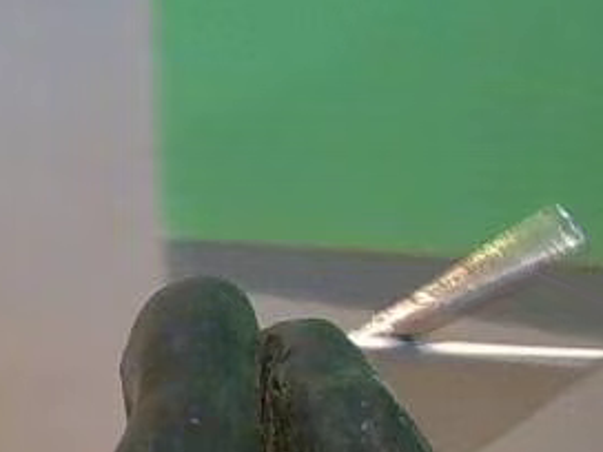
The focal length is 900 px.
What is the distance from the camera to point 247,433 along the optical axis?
6.8 cm

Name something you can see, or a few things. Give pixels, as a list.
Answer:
- key [477,273]

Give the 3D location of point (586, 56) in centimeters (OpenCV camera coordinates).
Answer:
(12.8, -7.7, 43.8)

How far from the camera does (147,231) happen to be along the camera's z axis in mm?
502

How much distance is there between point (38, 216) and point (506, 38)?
26.7 cm

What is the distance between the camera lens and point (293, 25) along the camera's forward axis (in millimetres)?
445

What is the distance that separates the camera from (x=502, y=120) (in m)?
0.452

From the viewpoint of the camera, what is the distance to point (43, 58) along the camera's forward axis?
1.534 ft

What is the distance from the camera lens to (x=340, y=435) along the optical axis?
0.222 feet

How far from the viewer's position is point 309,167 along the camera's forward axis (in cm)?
47.2

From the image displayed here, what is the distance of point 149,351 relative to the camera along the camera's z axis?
3.02 inches

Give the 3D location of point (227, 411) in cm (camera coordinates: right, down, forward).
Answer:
(-0.6, 1.4, 6.9)
